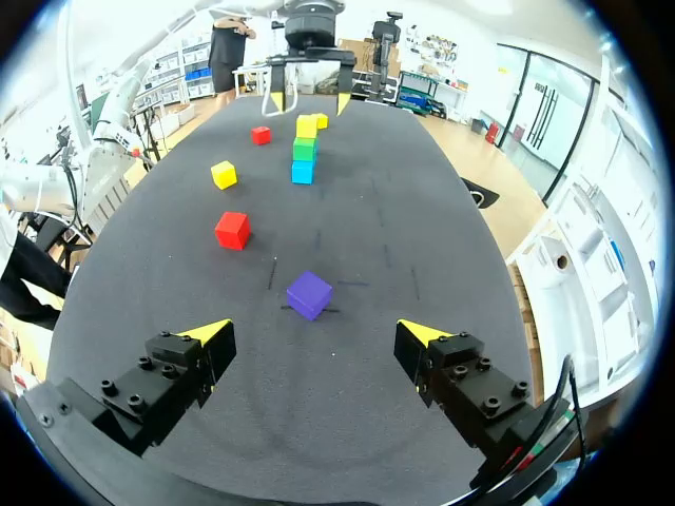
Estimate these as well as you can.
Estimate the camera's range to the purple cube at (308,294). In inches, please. 7.4
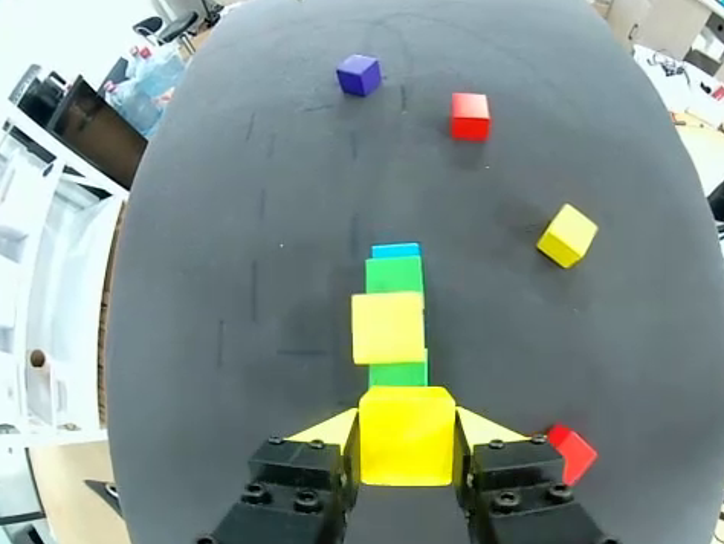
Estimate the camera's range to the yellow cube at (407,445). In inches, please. 3.8
